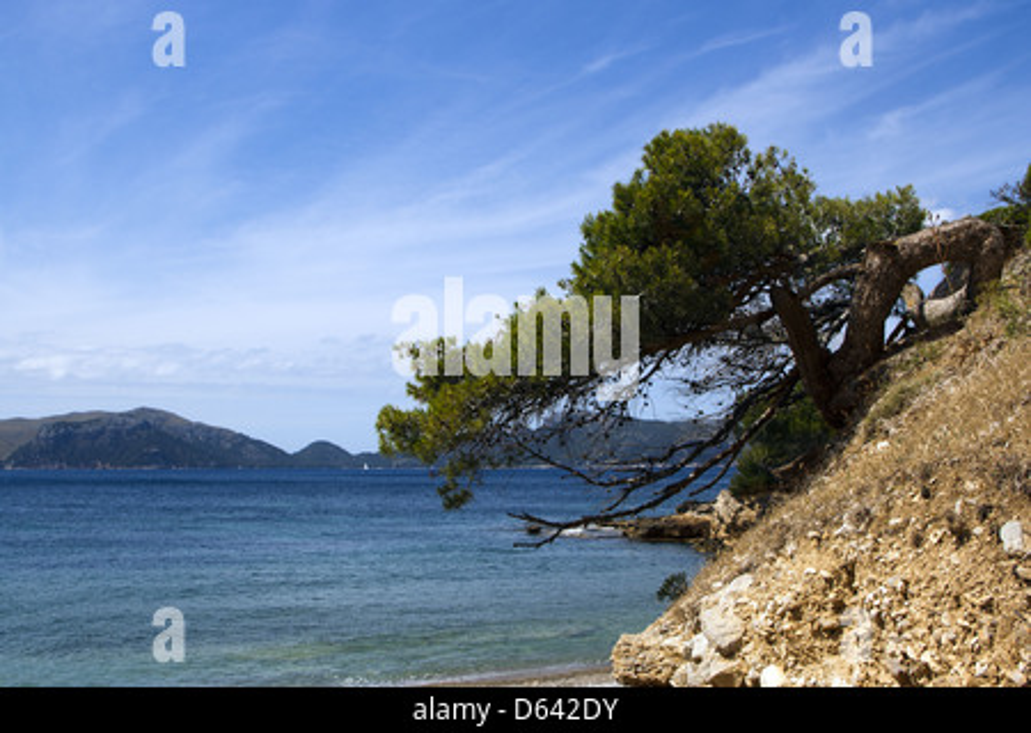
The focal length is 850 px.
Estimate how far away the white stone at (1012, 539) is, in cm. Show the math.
Endpoints: (1014, 519), (1014, 555)
Real size ~ 32.1 cm
Size in pixels = 555 - 519 = 36 px
Distance = focal length * real size / size in pixels = 850 * 32.1 / 36 = 757.9 cm
